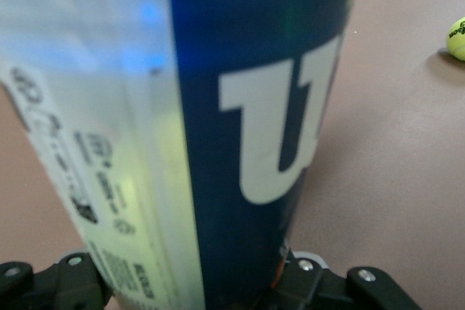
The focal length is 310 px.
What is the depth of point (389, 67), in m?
0.432
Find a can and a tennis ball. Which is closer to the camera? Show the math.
Can: pixel (163, 59), depth: about 5.1 cm
Tennis ball: pixel (458, 36), depth: about 44.4 cm
Depths: 5.1 < 44.4
Closer: can
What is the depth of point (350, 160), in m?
0.298
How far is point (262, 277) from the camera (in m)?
0.091
